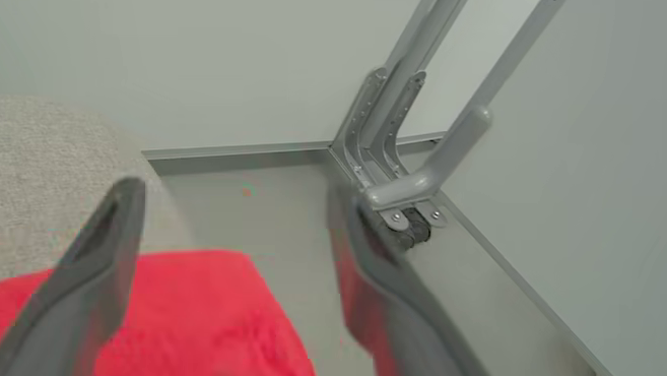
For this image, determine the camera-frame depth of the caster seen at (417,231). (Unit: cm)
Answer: 81.7 cm.
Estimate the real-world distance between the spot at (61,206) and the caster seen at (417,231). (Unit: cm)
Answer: 63.9 cm.
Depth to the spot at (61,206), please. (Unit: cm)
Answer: 24.0 cm.
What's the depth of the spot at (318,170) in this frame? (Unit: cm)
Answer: 86.6 cm.
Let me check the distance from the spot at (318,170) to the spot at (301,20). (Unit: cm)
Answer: 27.4 cm.
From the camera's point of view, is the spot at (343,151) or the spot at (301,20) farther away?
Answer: The spot at (343,151).
